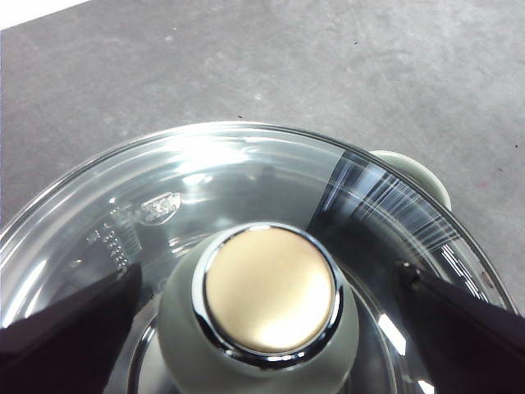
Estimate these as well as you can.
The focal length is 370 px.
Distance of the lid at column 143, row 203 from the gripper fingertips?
9.9 centimetres
